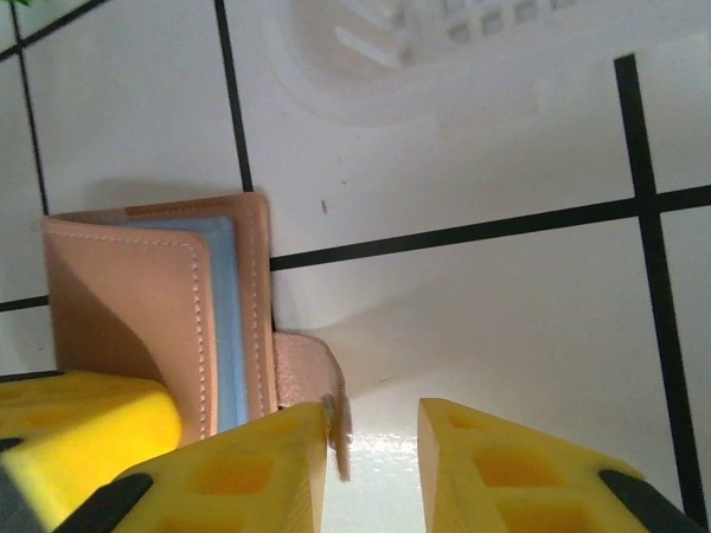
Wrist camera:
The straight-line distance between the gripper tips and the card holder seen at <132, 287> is eight centimetres.
